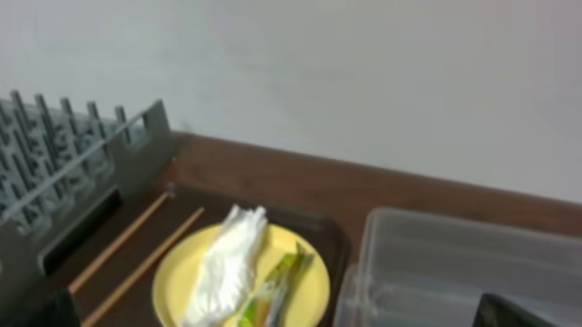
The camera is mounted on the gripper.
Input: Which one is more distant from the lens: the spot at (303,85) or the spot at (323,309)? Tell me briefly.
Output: the spot at (303,85)
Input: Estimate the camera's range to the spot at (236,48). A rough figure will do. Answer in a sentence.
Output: I'd estimate 0.63 m.
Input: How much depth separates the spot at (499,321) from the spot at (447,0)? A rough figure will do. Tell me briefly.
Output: Close to 0.43 m.
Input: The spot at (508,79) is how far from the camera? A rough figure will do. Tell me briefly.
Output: Close to 0.53 m.
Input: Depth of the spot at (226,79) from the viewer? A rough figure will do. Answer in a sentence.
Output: The camera is 0.66 m from the spot at (226,79).
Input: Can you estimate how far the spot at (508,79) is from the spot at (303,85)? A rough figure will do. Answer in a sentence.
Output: My estimate is 0.28 m.
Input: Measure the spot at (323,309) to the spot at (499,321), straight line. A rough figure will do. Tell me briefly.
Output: About 0.33 m, straight-line.
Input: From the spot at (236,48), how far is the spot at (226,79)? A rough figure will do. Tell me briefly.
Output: Roughly 0.06 m in a straight line.
